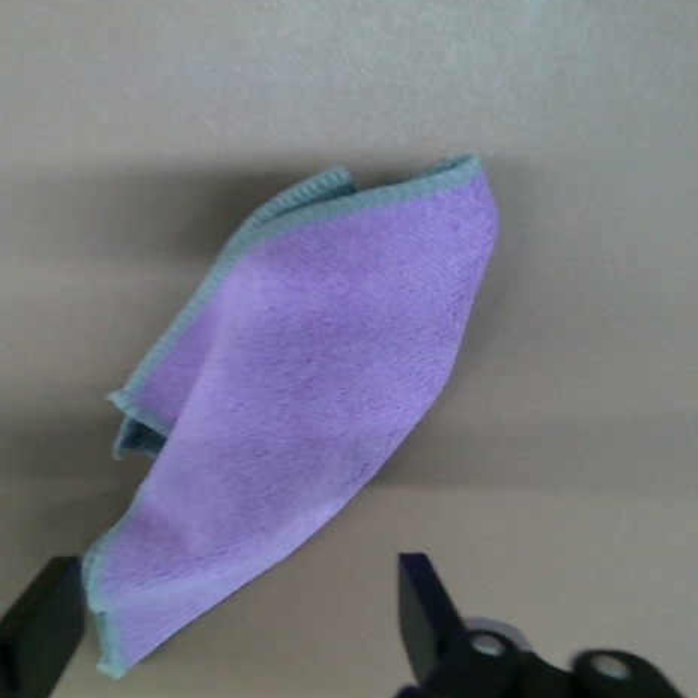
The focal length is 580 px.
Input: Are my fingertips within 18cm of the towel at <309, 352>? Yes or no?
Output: Yes.
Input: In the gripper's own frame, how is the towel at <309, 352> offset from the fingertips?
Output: 2.1cm right / 5.6cm up / 4.2cm forward.
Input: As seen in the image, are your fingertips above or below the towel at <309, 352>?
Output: Below.
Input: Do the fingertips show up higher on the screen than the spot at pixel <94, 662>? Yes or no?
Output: Yes.
